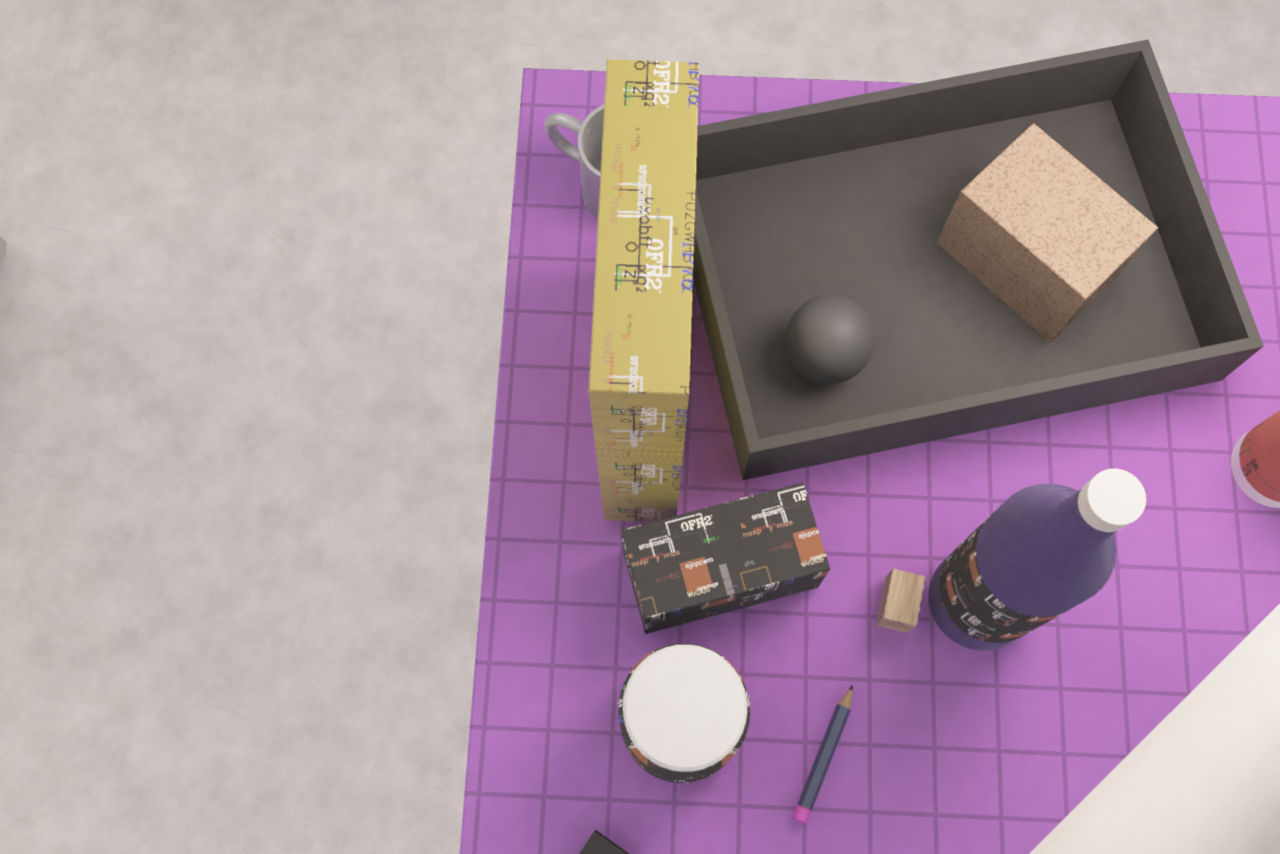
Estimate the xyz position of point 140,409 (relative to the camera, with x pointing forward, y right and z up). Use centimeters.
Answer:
(201.8, -74.6, 2.6)

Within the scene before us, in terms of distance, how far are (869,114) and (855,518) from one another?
314 millimetres

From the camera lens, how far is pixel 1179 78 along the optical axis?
2.182m

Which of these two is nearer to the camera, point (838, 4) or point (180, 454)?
point (180, 454)

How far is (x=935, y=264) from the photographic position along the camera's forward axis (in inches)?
42.10

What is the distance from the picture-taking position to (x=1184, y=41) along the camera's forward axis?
2.202 metres

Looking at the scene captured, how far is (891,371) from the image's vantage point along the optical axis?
3.420ft

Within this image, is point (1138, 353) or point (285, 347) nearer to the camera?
point (1138, 353)

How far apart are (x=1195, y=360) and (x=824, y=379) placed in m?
0.264

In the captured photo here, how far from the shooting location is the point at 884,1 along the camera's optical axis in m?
2.227

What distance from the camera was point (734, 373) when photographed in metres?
0.966

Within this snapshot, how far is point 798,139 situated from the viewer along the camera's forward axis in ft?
3.488

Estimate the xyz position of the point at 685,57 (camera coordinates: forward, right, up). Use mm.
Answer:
(2196, 74, 601)

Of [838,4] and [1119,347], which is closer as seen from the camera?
[1119,347]

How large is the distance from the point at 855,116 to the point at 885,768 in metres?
0.491

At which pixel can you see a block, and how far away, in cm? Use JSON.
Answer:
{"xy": [900, 600], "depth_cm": 95.9}

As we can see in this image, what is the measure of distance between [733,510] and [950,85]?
37.6 cm

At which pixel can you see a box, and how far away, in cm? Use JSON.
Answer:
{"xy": [1043, 232], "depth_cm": 98.0}

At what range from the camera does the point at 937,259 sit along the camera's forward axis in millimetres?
1071
